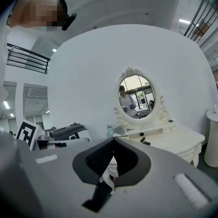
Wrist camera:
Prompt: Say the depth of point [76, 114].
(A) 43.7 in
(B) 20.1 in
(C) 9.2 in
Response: (A)

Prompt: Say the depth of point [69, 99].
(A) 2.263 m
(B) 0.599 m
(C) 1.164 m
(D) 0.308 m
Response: (C)

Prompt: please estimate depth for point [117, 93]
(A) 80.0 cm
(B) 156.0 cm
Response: (A)

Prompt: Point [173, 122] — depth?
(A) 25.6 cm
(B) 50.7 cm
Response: (B)

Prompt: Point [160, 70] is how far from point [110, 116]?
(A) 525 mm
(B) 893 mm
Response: (B)

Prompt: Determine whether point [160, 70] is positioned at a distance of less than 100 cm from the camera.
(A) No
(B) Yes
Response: (B)

